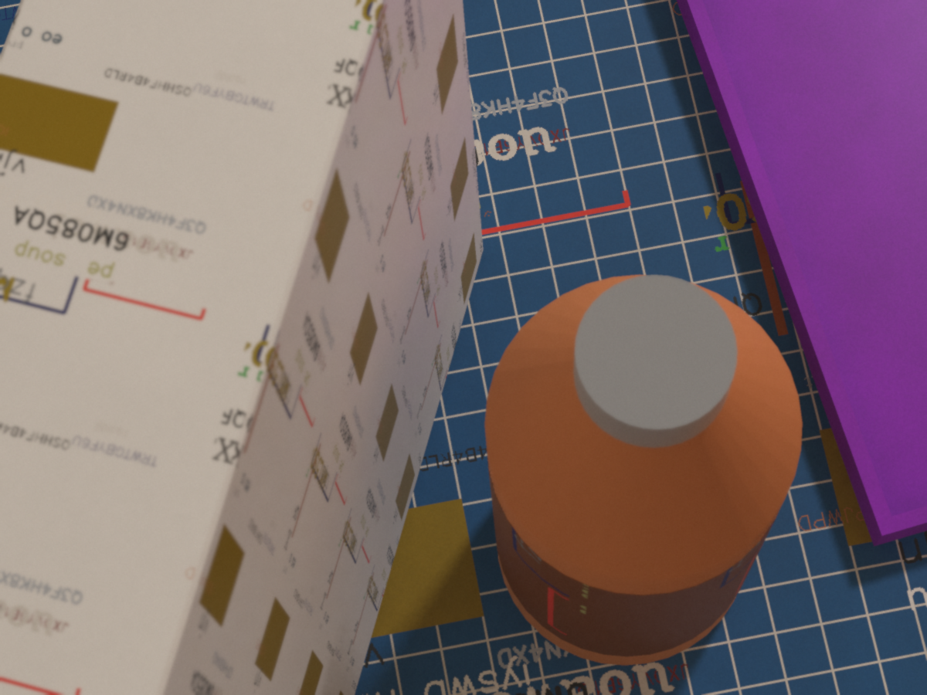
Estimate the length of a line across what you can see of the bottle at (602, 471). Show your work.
Physical size ≈ 6.4 cm
Edge pixels: (489, 482), (799, 454)
Apparent size = √((799 - 489)² + (482 - 454)²) = 311 px
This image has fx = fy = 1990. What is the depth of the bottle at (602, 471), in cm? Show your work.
Depth = focal length · physical size / apparent size = 1990 · 6.4 / 311 = 41.0 cm
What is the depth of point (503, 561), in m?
0.490
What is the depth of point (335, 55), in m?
0.326
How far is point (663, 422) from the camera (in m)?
0.363
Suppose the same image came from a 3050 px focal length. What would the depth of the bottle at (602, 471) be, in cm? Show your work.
Depth = focal length · physical size / apparent size = 3050 · 6.4 / 311 = 62.8 cm
